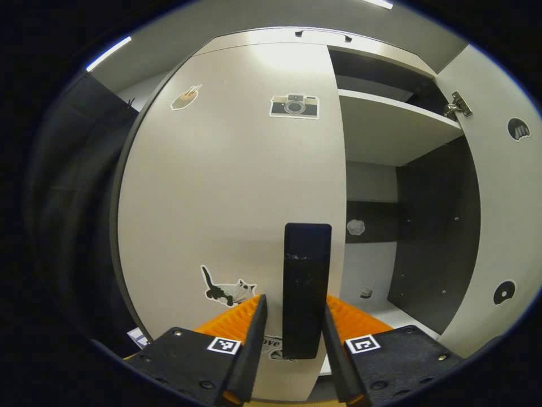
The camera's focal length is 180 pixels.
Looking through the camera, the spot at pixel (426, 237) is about 280 millimeters away.
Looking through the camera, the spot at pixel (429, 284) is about 234 millimeters away.
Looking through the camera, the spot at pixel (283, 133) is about 159 millimeters away.
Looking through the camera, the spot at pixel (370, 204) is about 422 millimeters away.
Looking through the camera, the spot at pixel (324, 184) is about 149 millimeters away.
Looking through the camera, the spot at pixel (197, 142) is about 166 millimeters away.
